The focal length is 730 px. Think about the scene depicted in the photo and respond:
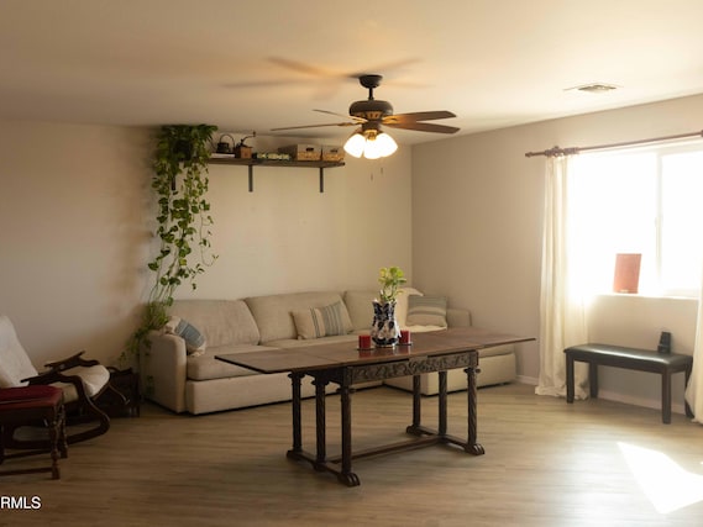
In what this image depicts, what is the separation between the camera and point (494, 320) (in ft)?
23.1

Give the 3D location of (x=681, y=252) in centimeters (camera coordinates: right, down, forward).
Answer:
(257, -9, 573)

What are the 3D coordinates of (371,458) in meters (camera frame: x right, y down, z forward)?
(0.12, 1.22, 4.60)

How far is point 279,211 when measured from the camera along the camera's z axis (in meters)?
7.10

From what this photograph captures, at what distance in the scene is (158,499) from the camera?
12.8 feet

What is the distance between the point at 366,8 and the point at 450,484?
2586 millimetres

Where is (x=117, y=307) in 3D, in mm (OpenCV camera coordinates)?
(-1998, 380, 6262)

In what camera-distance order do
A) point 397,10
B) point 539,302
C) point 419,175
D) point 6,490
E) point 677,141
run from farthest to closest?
point 419,175
point 539,302
point 677,141
point 6,490
point 397,10

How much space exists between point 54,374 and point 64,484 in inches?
32.2

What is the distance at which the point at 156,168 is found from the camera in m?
6.32

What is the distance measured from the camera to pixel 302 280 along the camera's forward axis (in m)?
7.28

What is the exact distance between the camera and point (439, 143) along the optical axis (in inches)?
296

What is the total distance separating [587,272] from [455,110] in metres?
1.76

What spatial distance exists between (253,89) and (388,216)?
3.26 m

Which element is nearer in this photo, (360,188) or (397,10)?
(397,10)

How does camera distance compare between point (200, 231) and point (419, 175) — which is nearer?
point (200, 231)

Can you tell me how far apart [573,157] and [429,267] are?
2.13 m

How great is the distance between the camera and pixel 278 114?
18.9 ft

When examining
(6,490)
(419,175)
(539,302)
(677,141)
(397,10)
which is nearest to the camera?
(397,10)

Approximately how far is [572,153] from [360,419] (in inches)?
111

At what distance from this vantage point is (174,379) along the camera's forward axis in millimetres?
5730

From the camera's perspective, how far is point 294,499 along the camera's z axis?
393 centimetres

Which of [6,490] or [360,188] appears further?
[360,188]
